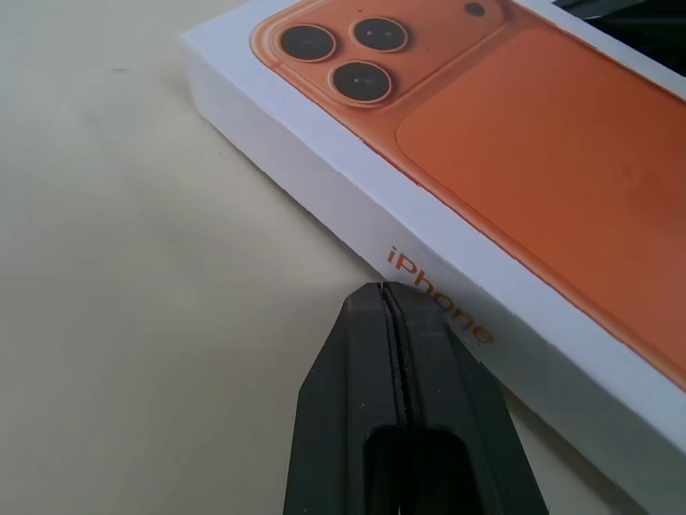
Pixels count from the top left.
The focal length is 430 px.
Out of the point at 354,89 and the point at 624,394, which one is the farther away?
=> The point at 354,89
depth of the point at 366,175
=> 8.8 centimetres
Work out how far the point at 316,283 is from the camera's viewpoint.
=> 10.7 centimetres
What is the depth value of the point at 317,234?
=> 11.4 centimetres
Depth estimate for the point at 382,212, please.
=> 8.6 centimetres
